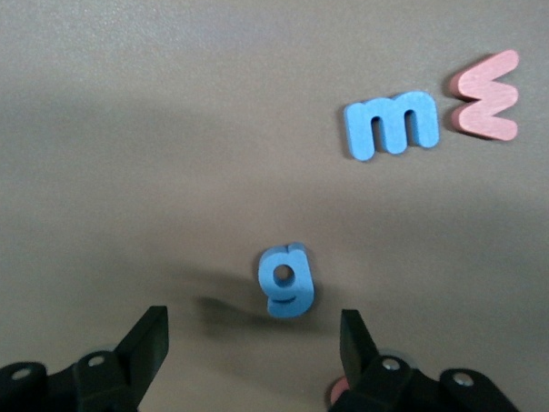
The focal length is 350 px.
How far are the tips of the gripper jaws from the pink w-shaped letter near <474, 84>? 0.142 m
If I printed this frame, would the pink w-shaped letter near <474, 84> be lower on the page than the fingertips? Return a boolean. False
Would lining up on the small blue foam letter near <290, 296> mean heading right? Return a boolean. True
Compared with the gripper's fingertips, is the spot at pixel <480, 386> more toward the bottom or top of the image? Bottom
